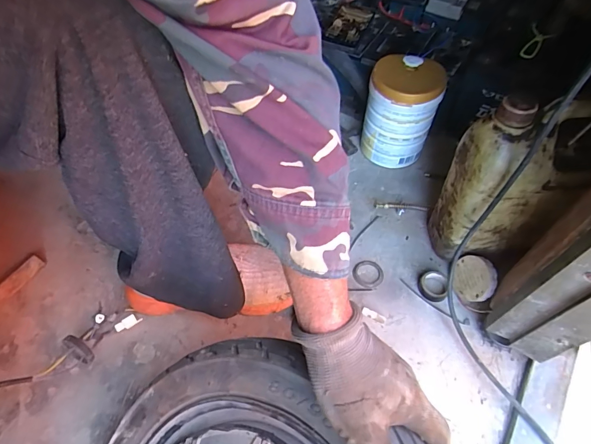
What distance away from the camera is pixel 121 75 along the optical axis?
0.233m

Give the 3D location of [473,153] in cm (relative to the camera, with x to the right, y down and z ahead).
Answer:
(22.7, -8.7, 48.1)

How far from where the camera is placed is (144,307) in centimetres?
56.4

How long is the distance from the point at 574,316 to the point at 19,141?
21.23 inches

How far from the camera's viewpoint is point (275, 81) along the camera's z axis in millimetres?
242

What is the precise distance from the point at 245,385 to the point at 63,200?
23.60 inches

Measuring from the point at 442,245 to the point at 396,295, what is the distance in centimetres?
10.9

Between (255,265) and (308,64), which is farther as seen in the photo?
(255,265)

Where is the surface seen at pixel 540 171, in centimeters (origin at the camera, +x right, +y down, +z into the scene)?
(29.2, -6.0, 45.3)

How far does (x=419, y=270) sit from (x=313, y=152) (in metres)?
0.425

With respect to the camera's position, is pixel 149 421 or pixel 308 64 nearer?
pixel 308 64

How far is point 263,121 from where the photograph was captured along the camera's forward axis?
0.812ft

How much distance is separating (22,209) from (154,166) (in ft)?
1.958

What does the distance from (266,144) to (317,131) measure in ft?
0.121

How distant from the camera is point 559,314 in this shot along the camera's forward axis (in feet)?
1.369

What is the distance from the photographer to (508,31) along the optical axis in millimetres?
719

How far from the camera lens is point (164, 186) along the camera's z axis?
1.051 feet

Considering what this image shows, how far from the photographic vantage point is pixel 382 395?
271 mm

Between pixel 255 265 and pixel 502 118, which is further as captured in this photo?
pixel 255 265

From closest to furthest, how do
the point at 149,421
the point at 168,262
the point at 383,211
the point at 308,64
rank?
1. the point at 308,64
2. the point at 149,421
3. the point at 168,262
4. the point at 383,211

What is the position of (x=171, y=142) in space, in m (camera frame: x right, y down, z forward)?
(-0.093, -0.059, 0.278)

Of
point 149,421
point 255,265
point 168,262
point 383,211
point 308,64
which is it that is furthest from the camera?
point 383,211

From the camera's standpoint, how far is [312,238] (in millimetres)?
276
